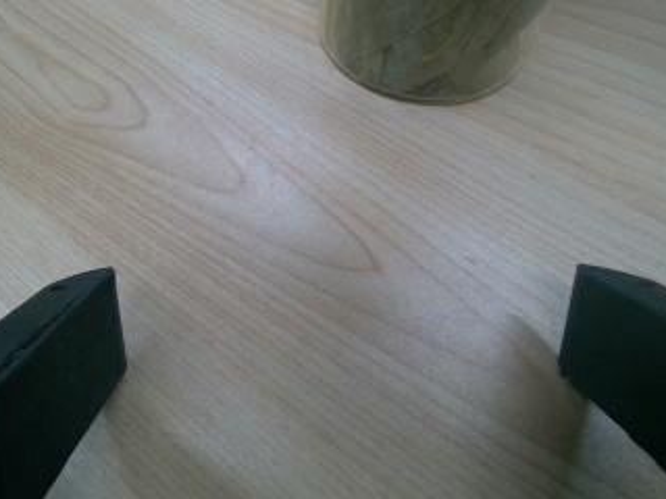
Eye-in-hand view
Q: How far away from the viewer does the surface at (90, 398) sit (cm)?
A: 6.9
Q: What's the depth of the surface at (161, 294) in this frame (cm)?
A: 10.0
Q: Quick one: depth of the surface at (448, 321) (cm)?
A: 10.2
